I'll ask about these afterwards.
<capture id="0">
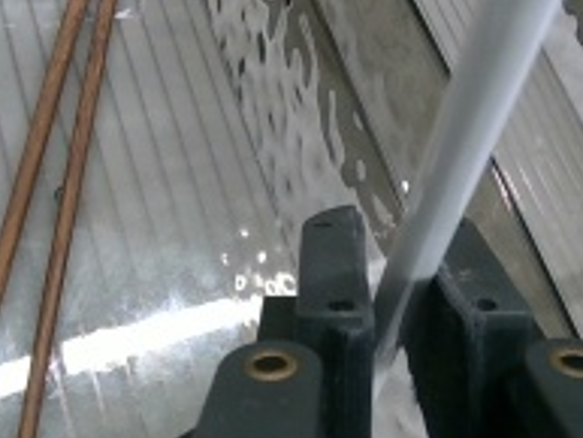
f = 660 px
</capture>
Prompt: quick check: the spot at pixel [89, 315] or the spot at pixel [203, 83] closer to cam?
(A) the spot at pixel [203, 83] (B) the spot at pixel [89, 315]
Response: (B) the spot at pixel [89, 315]

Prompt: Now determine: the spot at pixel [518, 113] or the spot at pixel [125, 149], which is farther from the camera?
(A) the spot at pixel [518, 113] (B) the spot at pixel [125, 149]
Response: (A) the spot at pixel [518, 113]

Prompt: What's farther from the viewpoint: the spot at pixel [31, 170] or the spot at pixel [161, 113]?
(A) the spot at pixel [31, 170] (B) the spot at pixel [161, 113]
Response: (B) the spot at pixel [161, 113]

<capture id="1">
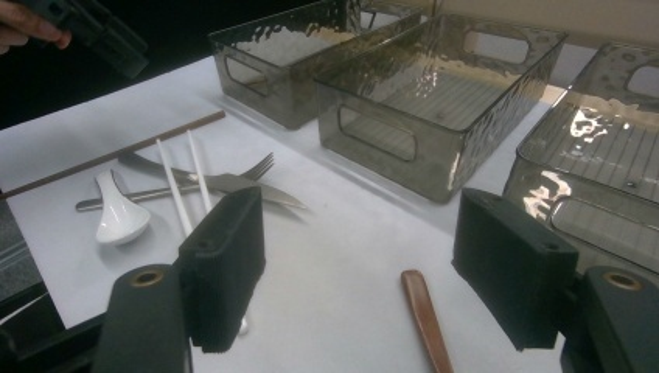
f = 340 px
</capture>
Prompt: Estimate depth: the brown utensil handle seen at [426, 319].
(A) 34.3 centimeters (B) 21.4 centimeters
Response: (B) 21.4 centimeters

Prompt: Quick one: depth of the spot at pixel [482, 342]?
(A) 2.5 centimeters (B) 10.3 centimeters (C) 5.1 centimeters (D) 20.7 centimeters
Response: (D) 20.7 centimeters

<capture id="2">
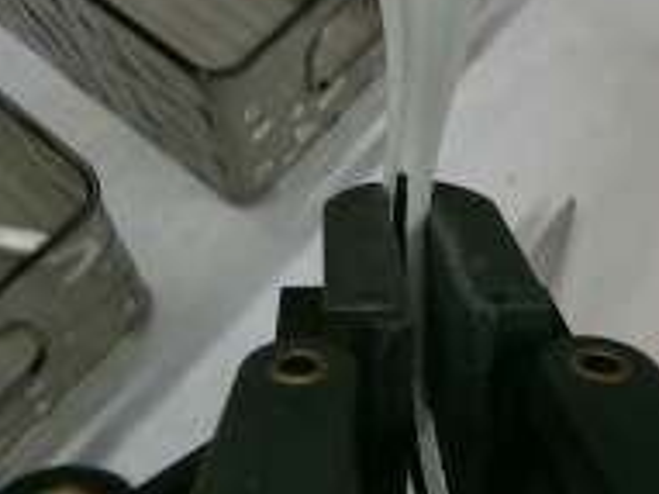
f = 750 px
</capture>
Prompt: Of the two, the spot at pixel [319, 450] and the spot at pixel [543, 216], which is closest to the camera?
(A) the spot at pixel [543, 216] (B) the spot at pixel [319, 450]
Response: (B) the spot at pixel [319, 450]

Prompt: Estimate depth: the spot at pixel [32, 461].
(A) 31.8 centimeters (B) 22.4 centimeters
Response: (B) 22.4 centimeters

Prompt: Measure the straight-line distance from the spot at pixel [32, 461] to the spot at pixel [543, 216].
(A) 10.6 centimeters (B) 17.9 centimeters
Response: (B) 17.9 centimeters

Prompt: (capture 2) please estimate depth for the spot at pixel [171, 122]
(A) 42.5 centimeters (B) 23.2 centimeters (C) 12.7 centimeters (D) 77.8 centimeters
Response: (B) 23.2 centimeters

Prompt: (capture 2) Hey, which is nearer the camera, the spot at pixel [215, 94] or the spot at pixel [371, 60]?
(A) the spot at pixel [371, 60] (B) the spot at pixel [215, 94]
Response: (B) the spot at pixel [215, 94]

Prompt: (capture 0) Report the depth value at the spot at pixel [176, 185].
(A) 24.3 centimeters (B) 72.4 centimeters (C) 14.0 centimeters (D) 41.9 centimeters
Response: (A) 24.3 centimeters

